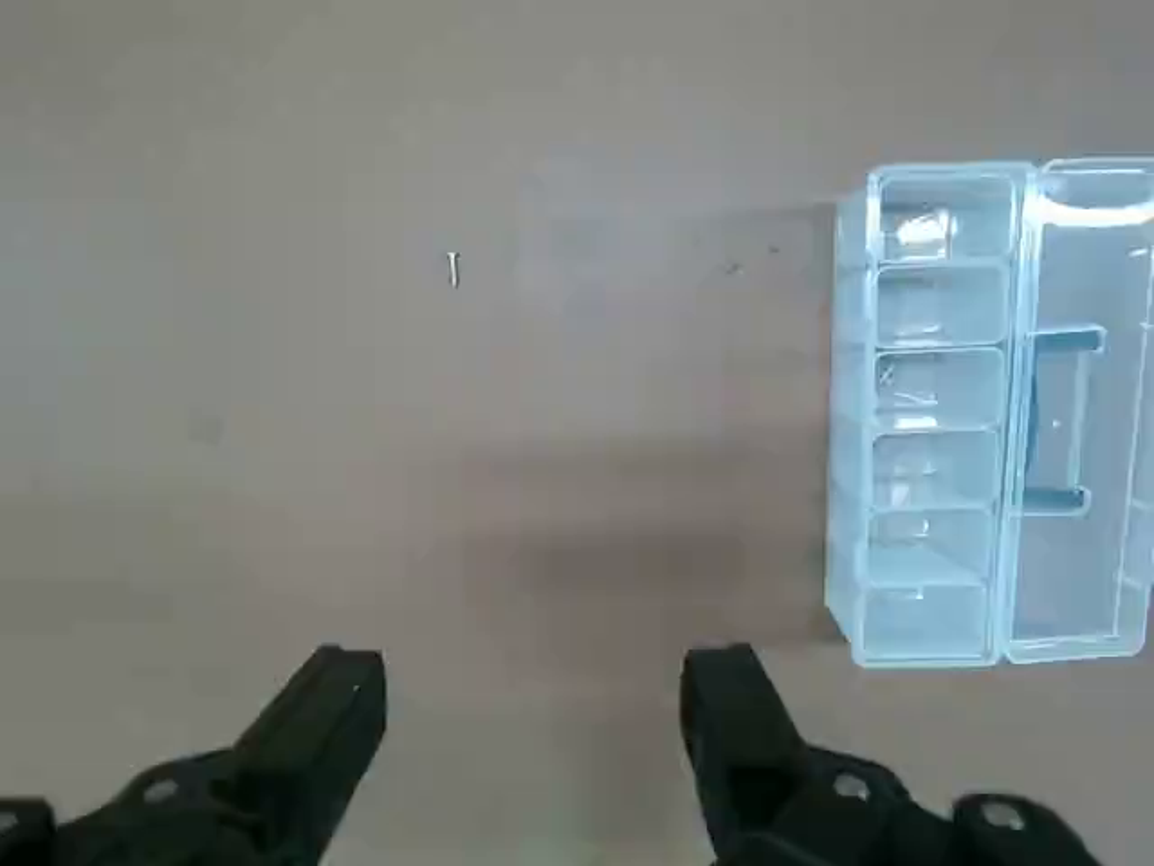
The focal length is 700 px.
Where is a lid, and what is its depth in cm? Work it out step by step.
Location: (1079, 482)
Edges: (1076, 159), (1076, 655)
Size in the image = 655 - 159 = 496 px
True size ≈ 36.1 cm
Depth = focal length × true size / size in the image = 700 × 36.1 / 496 = 50.9 cm
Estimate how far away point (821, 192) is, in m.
0.553
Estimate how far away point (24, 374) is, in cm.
59.5
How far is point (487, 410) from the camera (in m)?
0.589
